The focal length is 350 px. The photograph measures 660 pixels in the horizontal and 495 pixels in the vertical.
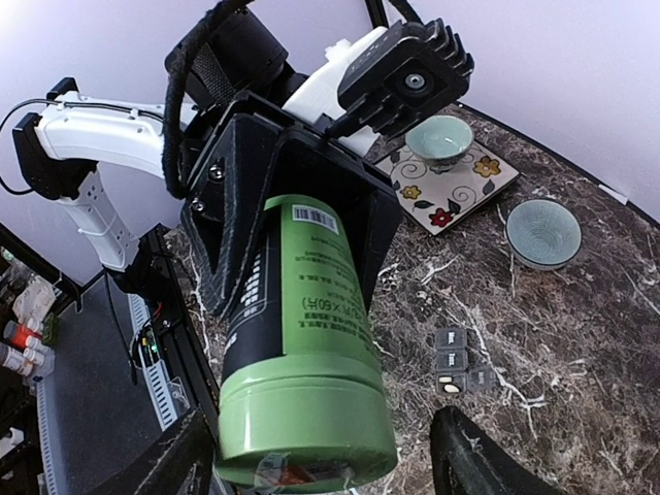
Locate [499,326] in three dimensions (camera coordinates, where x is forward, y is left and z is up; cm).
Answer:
(42.0, -23.8, -10.4)

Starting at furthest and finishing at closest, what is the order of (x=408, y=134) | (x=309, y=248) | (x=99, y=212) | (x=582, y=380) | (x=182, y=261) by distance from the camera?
(x=182, y=261)
(x=408, y=134)
(x=99, y=212)
(x=582, y=380)
(x=309, y=248)

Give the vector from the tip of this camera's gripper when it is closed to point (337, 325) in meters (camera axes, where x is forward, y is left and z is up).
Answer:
(0.002, -0.004, 0.031)

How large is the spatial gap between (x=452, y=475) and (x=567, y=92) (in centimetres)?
62.6

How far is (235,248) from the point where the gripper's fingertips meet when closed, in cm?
6.5

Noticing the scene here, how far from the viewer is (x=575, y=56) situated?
392 mm

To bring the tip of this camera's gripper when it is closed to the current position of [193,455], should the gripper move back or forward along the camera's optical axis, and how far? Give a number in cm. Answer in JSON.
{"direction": "back", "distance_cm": 2.2}

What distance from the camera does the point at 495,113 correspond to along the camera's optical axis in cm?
64.9

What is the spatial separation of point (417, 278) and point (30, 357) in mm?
869

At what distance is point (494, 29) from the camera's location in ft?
1.641

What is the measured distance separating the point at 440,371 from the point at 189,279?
0.486 m

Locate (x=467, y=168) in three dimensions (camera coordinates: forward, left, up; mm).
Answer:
(577, -260, 140)

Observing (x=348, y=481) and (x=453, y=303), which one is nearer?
(x=348, y=481)

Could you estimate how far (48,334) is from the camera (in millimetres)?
690

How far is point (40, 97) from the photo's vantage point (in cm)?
48.4

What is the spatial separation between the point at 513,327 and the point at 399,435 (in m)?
0.204

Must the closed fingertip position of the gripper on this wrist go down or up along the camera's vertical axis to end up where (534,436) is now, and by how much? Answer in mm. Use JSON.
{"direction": "down", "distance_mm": 172}

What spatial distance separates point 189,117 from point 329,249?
0.701ft

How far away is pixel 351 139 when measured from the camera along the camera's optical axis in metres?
0.176

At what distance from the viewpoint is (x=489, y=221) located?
1.692 feet

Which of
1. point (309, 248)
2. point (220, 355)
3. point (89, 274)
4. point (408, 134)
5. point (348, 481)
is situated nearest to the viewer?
point (348, 481)

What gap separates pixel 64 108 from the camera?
277 mm

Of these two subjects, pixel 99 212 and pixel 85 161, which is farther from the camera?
pixel 99 212

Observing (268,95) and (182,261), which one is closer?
(268,95)

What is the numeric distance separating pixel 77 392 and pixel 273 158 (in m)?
0.746

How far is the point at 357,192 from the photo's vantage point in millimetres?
172

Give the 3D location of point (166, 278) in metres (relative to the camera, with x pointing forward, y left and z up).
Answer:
(0.655, 0.305, -0.061)
